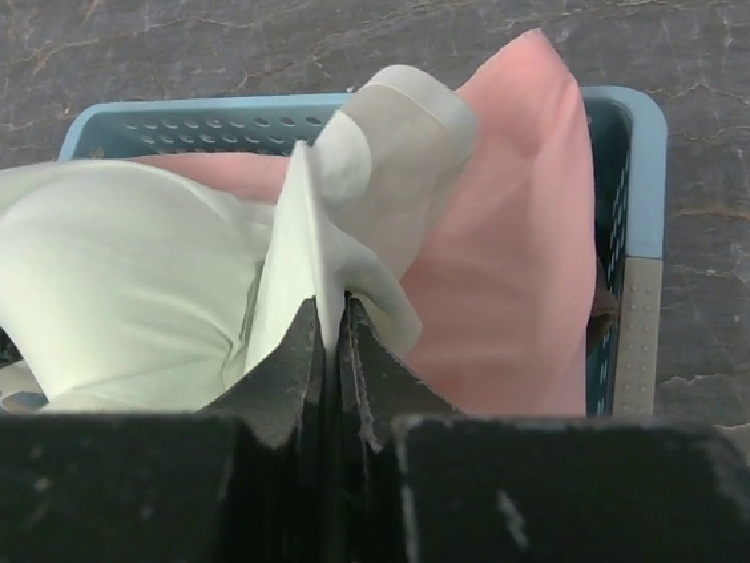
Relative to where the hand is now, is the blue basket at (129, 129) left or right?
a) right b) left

b)

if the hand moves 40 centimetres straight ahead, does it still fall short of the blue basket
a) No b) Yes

a)

